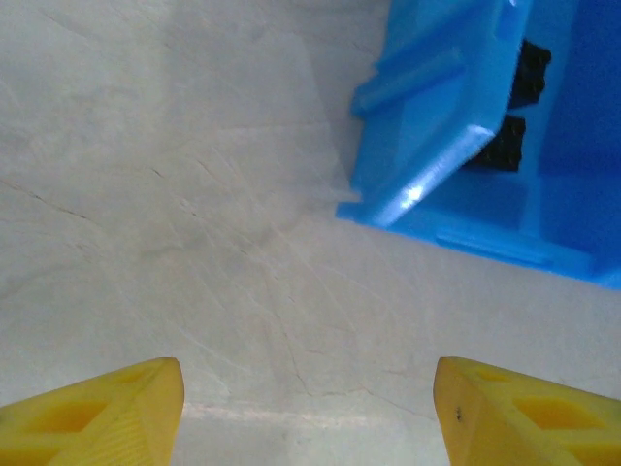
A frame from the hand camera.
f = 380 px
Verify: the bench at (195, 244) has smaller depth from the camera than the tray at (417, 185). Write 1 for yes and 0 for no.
0

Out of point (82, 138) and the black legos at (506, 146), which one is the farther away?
The black legos at (506, 146) sits farther back.

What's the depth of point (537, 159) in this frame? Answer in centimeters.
25.3 centimeters from the camera.

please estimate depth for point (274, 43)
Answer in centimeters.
20.0 centimeters from the camera.

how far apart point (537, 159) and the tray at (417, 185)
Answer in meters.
That's roughly 0.165 meters.

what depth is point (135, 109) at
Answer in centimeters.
I'd estimate 18.5 centimeters.

